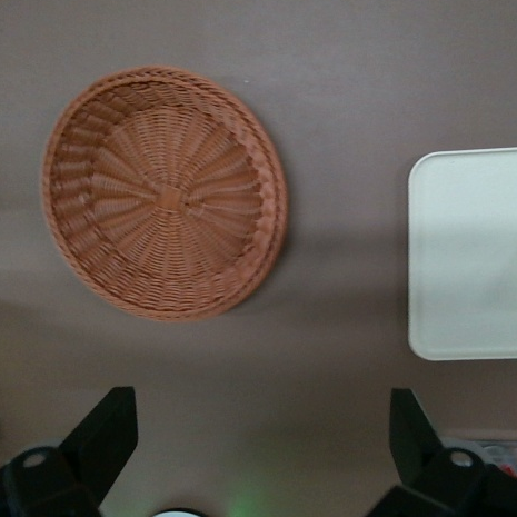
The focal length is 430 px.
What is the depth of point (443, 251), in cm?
53.4
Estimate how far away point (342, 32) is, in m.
0.483
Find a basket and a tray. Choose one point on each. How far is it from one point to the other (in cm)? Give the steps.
Basket: at (163, 186), depth ≈ 53.2 cm
Tray: at (481, 205), depth ≈ 51.6 cm
Offset across the image ≈ 38.7 cm
Depth offset = 53.2 − 51.6 = 1.6 cm
Straight-line distance = √(offset across the image² + depth offset²) = √(38.7² + 1.6²) = 38.7 cm
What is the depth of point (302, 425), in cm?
61.6
